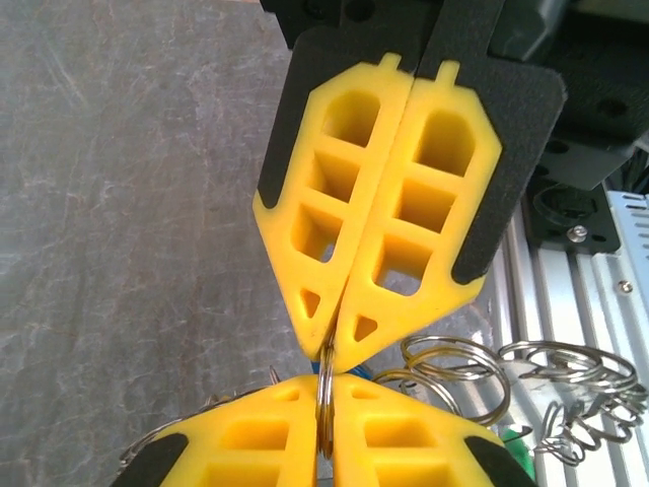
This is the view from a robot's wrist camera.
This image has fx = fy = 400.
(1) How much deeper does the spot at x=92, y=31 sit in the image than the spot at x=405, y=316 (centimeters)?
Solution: 42
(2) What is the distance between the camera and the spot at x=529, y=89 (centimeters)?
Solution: 7
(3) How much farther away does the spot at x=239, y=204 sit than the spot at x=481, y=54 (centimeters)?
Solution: 28
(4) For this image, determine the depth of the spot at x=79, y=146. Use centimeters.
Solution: 39
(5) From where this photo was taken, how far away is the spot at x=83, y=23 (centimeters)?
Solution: 51
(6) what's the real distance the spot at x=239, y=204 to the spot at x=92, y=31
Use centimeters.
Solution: 36
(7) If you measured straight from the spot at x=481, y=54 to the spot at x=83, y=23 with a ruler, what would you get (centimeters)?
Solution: 61
